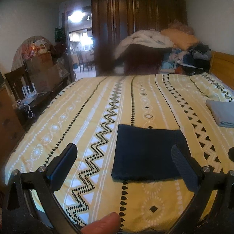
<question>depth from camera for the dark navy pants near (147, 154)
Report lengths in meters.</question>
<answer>0.382</answer>
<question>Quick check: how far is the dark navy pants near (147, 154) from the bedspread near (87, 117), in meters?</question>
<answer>0.394</answer>
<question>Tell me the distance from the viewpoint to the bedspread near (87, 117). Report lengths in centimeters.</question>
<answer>63.1</answer>
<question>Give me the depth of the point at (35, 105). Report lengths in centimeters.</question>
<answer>110.9</answer>
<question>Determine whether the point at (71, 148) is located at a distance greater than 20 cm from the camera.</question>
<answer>no</answer>
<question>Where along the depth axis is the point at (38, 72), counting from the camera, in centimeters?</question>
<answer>121.6</answer>
